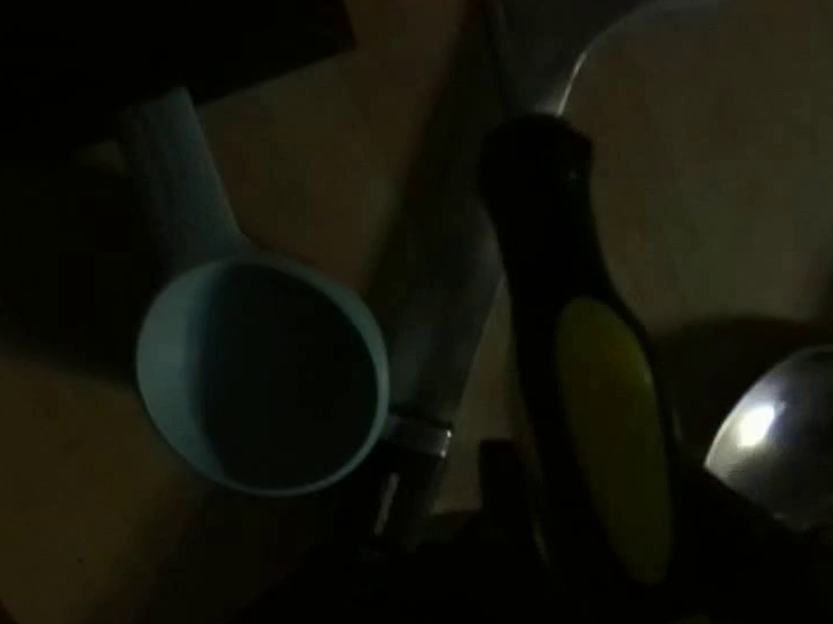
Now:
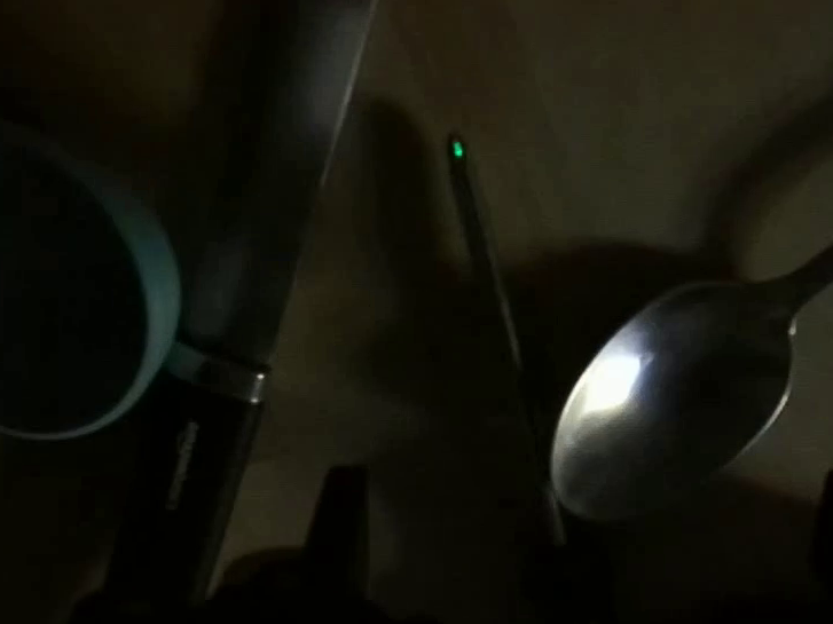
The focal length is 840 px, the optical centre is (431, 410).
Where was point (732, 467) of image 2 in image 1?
out of view
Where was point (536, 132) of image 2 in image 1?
[682, 231]
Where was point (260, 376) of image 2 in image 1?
[448, 433]
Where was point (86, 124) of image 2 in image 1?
[297, 232]
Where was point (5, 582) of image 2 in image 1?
[202, 609]
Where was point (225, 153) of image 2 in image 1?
[417, 253]
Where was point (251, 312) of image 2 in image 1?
[439, 380]
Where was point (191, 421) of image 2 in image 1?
[391, 473]
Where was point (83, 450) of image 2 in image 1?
[278, 496]
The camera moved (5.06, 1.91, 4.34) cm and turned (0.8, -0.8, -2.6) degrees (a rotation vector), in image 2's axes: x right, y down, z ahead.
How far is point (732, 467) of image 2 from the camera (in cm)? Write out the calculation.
In image 1: out of view, so can't triangulate
Estimated depth ≈ 20.5 cm
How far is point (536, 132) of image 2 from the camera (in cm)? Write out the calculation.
In image 1: (682, 231)
Lens distortion: small
With the camera's turn undone = (682, 231) rotated by (-0.8, 0.8, 2.6) degrees = (702, 254)
Disparity in x = 702 − 536 = 166 px
Pixels from centre = 702 − 431 = 271 px
Depth = (focal length × move right − pixels from centre × move ahead) ÷ disparity = (840 × 5.06 − 271 × 4.34) ÷ 166 = (4250.4 − 1176.14) ÷ 166 = 3074.26 ÷ 166 = 18.5 cm
